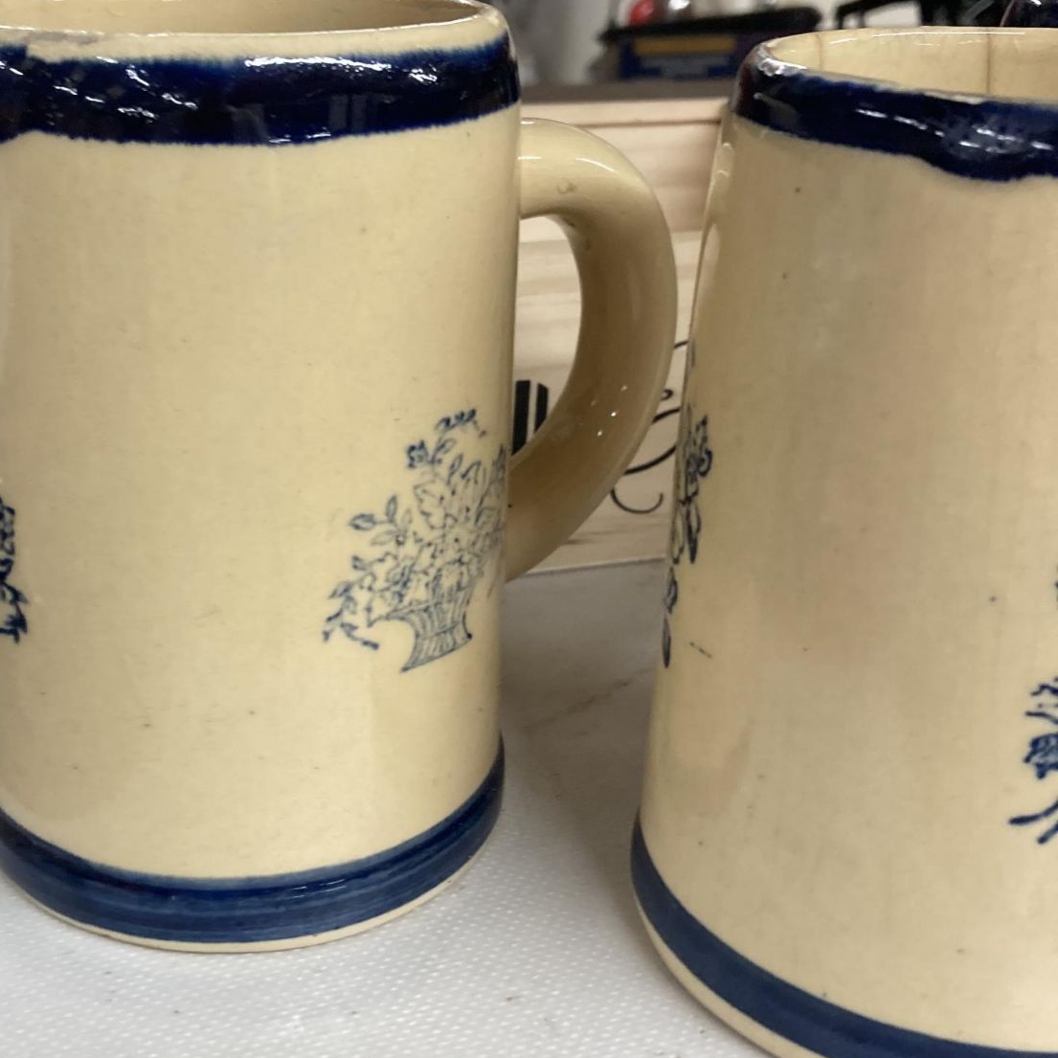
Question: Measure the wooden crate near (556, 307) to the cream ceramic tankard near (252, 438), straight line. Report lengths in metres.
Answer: 0.145

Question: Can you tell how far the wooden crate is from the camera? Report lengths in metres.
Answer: 0.432

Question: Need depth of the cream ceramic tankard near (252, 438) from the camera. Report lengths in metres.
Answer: 0.300

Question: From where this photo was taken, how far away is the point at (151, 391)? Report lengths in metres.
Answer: 0.298

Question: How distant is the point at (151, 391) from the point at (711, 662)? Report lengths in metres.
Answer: 0.086

